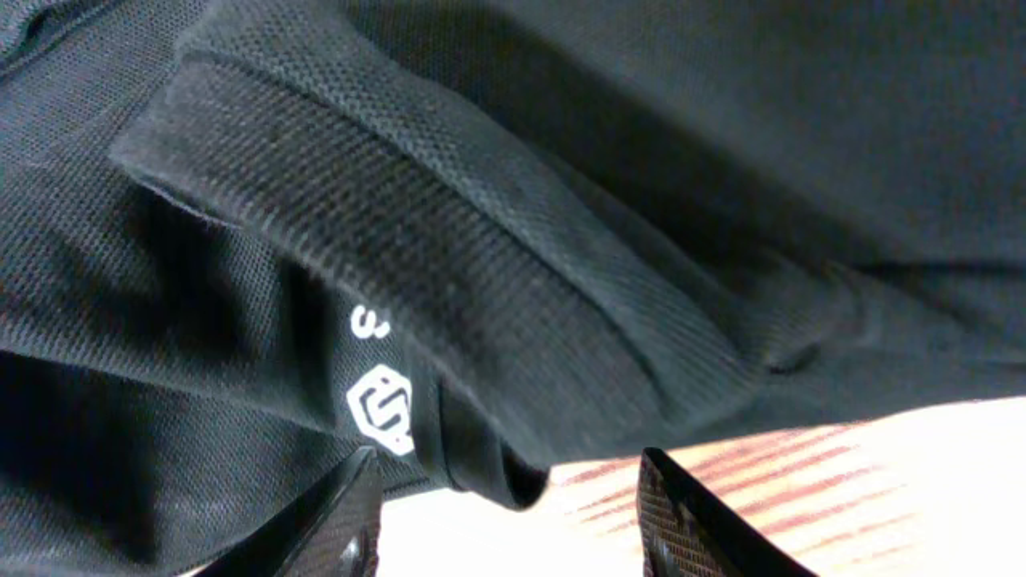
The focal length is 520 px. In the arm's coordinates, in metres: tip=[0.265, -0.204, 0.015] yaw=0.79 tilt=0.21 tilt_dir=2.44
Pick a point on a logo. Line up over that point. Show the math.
Logo: at (379, 398)
Going straight down, the gripper lands at: (508, 473)
Gap right in the picture ≈ -0.026 m
Gap up in the picture ≈ 0.009 m
Picture right, in the arm's axes = (cos(yaw), sin(yaw)) = (cos(0.79), sin(0.79)) = (0.704, 0.710)
Picture up, in the arm's axes = (-sin(yaw), cos(yaw)) = (-0.710, 0.704)
Move = gap right × picture right + gap up × picture up = -0.026 × (0.704, 0.710) + 0.009 × (-0.710, 0.704) = (-0.025, -0.012) m
Goal = tip + move = (0.265, -0.204) + (-0.025, -0.012) = (0.240, -0.216) m
Length of the move = √((-0.025)² + (-0.012)²) = 0.028 m
Lined up before moving (within 0.02 m)? 0.028 ≥ 0.02, so no
